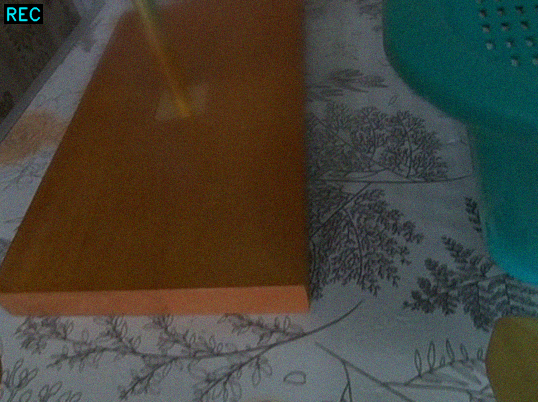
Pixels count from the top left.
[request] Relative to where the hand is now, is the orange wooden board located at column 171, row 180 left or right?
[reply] Left.
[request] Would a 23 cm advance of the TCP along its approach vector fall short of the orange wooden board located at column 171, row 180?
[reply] No.
